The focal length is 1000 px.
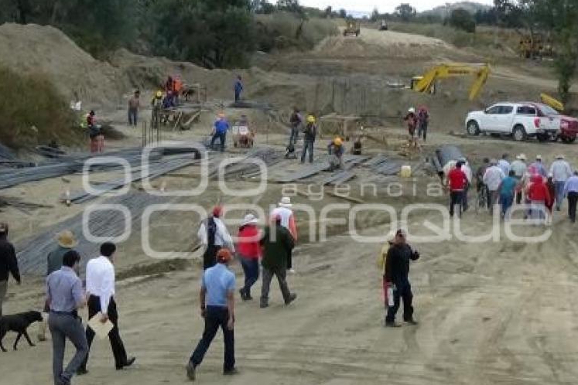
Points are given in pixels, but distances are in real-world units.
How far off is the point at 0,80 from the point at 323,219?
12922 millimetres

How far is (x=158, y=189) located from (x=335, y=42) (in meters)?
49.5

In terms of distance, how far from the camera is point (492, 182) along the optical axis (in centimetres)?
2360

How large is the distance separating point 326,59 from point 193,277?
4868cm

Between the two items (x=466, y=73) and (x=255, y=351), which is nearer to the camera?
(x=255, y=351)

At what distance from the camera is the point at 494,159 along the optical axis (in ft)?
109

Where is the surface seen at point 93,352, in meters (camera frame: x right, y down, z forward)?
(-2.43, 1.98, 12.47)

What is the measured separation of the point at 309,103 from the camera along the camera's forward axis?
4767 centimetres

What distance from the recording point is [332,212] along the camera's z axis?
76.9 ft

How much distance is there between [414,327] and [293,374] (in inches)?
118

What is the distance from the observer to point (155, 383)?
11.0 metres

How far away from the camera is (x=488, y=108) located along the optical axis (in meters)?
40.1

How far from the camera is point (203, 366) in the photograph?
11.6 metres

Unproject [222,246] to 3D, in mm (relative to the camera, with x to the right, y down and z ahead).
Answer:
(-1052, 850, 15860)

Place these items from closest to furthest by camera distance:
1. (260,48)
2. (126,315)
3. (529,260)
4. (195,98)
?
(126,315)
(529,260)
(195,98)
(260,48)

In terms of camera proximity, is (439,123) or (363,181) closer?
(363,181)

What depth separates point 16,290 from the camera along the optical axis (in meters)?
17.2

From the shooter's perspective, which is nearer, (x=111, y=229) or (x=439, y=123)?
(x=111, y=229)

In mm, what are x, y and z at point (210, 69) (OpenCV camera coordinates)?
(-4240, -6590, 53971)

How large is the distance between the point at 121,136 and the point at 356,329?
22.0 metres

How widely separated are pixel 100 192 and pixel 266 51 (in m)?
49.9

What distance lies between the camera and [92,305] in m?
11.2

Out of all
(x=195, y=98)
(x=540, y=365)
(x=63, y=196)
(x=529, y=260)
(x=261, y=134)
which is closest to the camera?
(x=540, y=365)
